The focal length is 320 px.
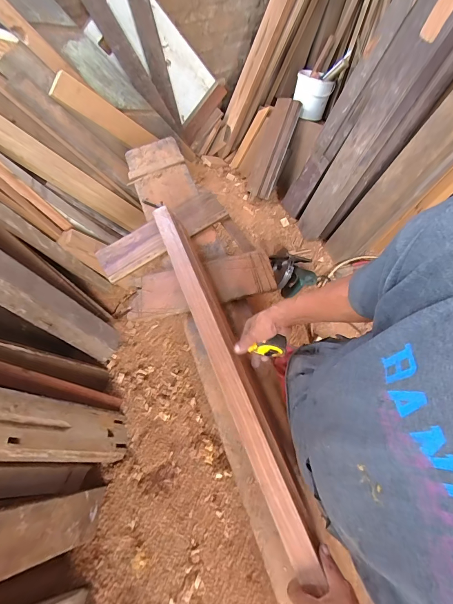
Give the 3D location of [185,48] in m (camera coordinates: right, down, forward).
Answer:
(-0.184, -1.151, 1.363)

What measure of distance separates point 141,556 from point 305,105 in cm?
189.0

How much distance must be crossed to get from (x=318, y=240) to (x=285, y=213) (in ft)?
0.753

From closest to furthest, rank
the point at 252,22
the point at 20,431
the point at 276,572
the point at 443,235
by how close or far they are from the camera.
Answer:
the point at 443,235, the point at 276,572, the point at 20,431, the point at 252,22

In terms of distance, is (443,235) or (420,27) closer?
(443,235)

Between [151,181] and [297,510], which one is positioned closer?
[297,510]

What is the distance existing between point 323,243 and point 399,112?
649 mm

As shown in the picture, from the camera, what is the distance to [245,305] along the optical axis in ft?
2.827

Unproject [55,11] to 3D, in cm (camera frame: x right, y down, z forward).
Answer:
(-61.6, -105.2, 109.1)

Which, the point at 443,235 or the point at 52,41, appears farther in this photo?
the point at 52,41

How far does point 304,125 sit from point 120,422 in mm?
1525

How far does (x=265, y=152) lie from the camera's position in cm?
162.1

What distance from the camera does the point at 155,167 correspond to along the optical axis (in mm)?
1051

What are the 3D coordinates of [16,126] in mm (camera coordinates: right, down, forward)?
(-738, -624, 1109)

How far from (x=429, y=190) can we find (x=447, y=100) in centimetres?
35.3

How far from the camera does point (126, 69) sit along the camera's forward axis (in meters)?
1.340

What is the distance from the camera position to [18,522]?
0.767 meters

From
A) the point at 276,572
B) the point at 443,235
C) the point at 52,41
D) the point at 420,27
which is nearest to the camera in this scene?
the point at 443,235

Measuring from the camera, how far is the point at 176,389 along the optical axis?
116.2 centimetres

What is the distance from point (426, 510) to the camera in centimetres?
25.3

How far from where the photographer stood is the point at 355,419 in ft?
1.085

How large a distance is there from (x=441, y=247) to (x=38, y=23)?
1.502m

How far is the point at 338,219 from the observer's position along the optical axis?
1.471 m
